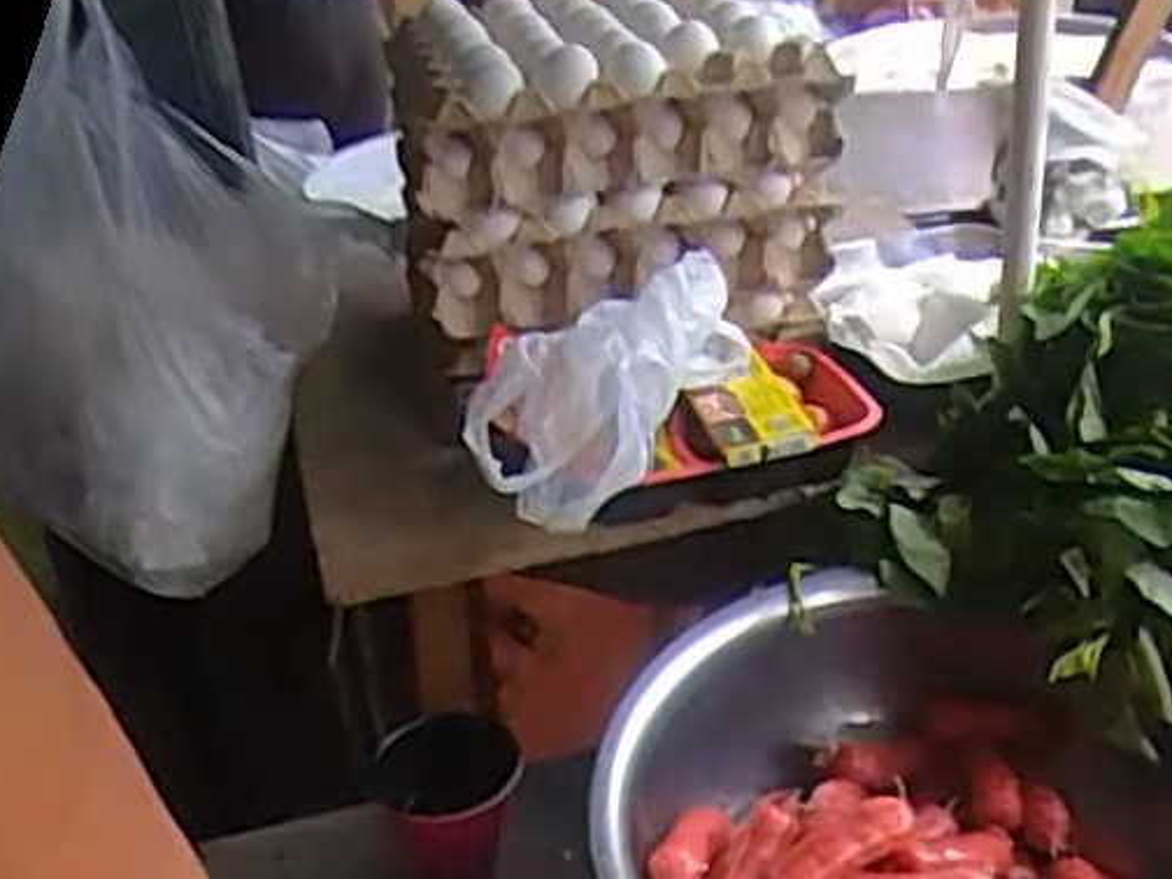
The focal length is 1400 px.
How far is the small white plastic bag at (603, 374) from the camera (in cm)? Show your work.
Edge pixels: (484, 479), (725, 278)
True size ≈ 20.1 cm
Size in the image = √((725 − 484)² + (479 − 278)²) = 314 px
Distance = focal length × true size / size in the image = 1400 × 20.1 / 314 = 89.6 cm
